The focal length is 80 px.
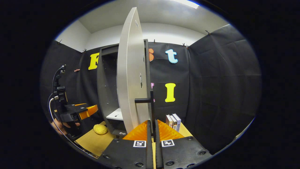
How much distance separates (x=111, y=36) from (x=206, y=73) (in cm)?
145.5

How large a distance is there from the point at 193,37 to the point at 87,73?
197.3 cm

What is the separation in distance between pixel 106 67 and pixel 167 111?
0.843 meters

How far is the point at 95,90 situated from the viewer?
2.490 feet

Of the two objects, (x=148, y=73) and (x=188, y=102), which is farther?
(x=188, y=102)

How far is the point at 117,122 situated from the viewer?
0.410m

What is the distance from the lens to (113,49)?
366 millimetres

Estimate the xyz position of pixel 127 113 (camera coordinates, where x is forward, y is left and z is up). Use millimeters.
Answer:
(83, 29, -38)

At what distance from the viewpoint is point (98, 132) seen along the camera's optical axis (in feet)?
1.143

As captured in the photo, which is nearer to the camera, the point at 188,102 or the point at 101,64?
the point at 101,64

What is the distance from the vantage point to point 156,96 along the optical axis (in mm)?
857

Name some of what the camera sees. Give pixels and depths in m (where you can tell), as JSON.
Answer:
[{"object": "cabinet", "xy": [105, 89], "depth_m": 0.407}, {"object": "wooden table", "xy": [93, 141]}, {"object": "door", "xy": [130, 75]}]

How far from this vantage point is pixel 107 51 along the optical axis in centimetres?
36.3

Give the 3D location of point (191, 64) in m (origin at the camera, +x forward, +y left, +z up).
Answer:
(0.862, -0.559, 0.338)

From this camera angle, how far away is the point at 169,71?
2.896 ft

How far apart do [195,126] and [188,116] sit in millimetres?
202

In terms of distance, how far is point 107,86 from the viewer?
0.426m

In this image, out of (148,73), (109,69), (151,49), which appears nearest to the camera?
(148,73)
